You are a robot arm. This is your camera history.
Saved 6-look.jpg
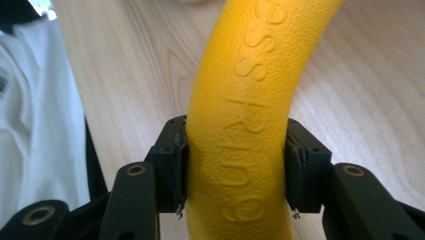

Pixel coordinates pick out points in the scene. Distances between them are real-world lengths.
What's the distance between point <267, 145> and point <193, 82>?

4.9 in

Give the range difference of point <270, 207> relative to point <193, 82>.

-4.4 in

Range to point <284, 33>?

2.4 in

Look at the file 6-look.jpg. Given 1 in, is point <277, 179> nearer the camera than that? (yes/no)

no

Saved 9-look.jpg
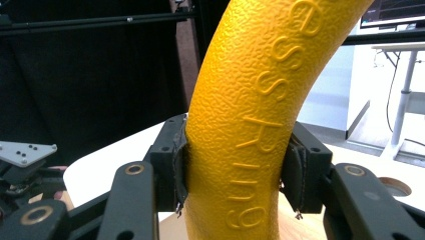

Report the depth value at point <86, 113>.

45.9 in

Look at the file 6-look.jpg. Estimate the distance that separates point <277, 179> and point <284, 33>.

1.8 in

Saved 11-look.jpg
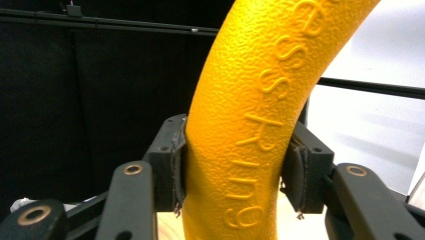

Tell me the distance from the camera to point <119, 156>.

44.1 in

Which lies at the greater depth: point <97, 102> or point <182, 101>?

point <182, 101>

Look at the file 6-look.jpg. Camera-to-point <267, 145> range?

2.8 in

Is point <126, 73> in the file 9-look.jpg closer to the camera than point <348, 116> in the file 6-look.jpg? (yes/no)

no

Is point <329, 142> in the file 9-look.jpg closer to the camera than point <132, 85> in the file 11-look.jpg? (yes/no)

no

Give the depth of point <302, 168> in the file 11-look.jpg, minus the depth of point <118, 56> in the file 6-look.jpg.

-5.3 in

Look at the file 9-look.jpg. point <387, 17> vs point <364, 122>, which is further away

point <364, 122>

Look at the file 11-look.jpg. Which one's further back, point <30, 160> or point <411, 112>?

point <411, 112>

